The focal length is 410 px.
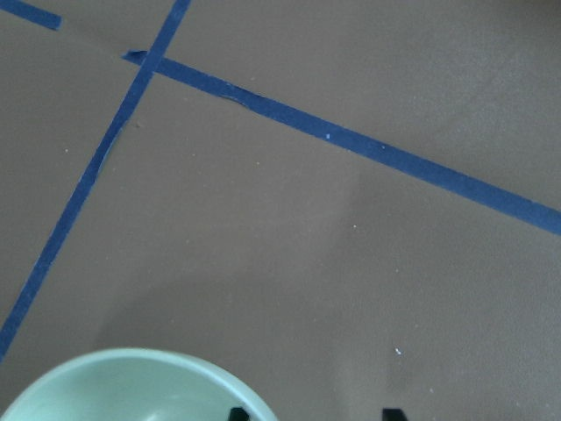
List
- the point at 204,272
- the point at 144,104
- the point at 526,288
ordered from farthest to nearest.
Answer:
the point at 144,104
the point at 204,272
the point at 526,288

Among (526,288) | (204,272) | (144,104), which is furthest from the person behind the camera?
(144,104)

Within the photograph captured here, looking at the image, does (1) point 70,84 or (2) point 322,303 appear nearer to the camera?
(2) point 322,303

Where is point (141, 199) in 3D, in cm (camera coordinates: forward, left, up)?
(21.9, 7.5, 0.5)

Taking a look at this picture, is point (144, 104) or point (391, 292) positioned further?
point (144, 104)

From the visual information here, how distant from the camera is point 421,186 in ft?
0.630

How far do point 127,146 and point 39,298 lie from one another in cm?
9.6

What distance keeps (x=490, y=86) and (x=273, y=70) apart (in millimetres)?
108

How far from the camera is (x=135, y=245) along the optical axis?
215mm

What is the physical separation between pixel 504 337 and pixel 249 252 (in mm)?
121

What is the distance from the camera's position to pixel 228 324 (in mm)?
198

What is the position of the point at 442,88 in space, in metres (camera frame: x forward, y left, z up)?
(0.198, -0.078, 0.059)

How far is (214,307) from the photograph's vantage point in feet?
0.660

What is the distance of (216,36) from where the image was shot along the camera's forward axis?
0.743ft

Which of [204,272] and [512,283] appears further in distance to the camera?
[204,272]

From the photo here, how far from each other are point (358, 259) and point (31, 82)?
0.221m

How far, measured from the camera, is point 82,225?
22.3 centimetres

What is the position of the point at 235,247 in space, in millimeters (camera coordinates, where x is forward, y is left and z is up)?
(204, 23, -19)

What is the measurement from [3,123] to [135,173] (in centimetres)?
9.7

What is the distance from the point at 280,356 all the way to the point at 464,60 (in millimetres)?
169

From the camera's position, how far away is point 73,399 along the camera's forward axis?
0.168m

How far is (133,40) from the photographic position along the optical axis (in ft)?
0.776

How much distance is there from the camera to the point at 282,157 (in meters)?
0.207
